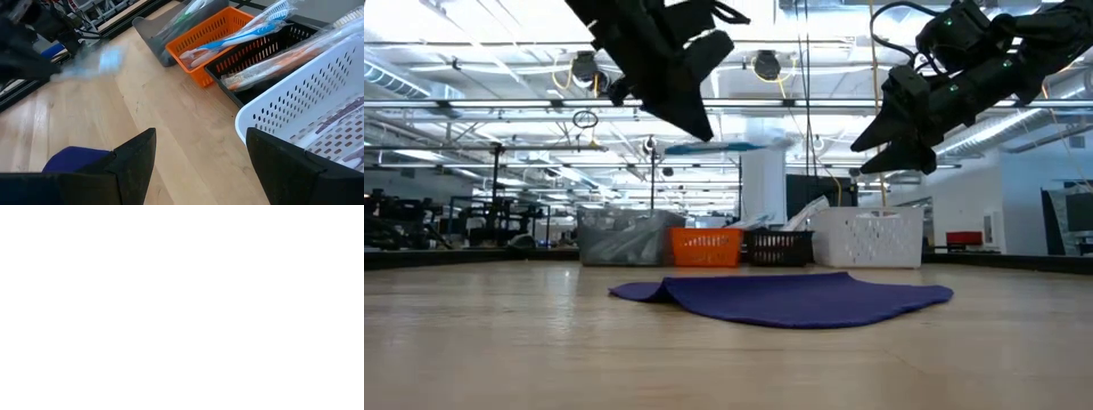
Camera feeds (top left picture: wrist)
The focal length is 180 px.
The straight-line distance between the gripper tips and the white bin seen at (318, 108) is 20.3 centimeters.
